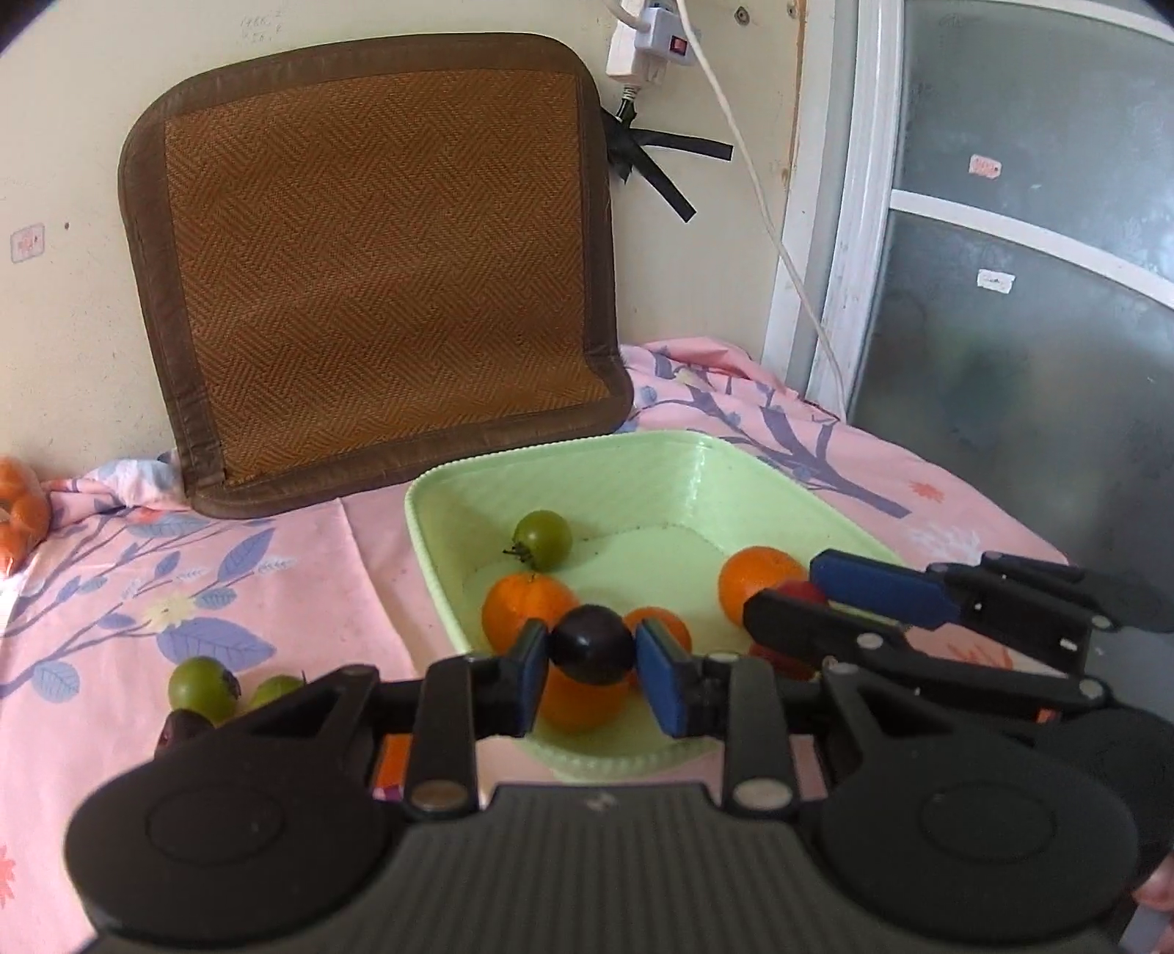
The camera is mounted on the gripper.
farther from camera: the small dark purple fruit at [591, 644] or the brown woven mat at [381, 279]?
The brown woven mat sits farther back.

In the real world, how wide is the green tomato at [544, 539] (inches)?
It's about 1.1 in across.

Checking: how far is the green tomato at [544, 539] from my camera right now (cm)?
It's roughly 24.3 cm from the lens.

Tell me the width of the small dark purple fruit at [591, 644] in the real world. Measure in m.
About 0.023 m.

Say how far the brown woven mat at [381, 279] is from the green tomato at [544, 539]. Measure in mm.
roughly 241 mm

